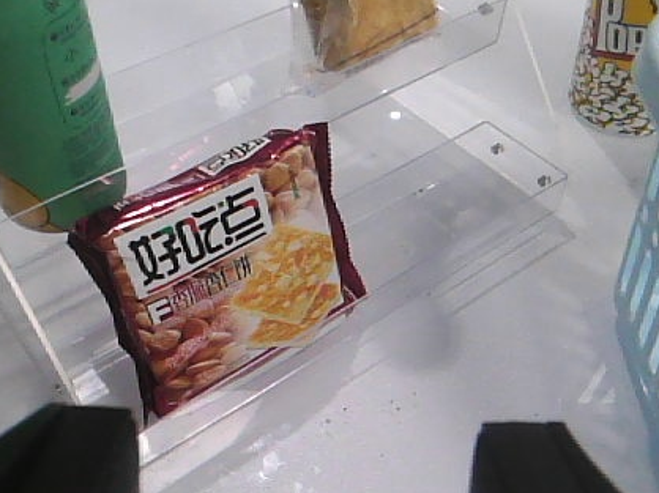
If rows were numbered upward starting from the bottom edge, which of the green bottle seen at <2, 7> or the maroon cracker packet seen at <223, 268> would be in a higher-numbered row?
The green bottle.

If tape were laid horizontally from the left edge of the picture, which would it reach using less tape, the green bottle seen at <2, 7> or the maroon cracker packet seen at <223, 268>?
The green bottle.

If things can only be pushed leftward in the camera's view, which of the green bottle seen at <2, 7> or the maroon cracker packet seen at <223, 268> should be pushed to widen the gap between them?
The green bottle.

